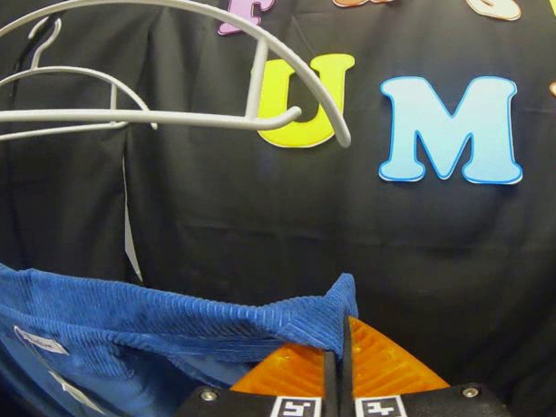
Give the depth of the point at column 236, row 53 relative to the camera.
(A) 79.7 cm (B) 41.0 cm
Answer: A
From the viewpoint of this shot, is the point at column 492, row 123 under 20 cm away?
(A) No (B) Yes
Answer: A
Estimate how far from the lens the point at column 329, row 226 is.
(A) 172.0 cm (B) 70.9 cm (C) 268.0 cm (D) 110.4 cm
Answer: B
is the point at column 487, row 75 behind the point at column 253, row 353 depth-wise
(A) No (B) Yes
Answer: B
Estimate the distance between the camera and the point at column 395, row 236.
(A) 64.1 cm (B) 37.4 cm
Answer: A
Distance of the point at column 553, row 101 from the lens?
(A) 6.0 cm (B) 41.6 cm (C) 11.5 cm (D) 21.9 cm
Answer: B
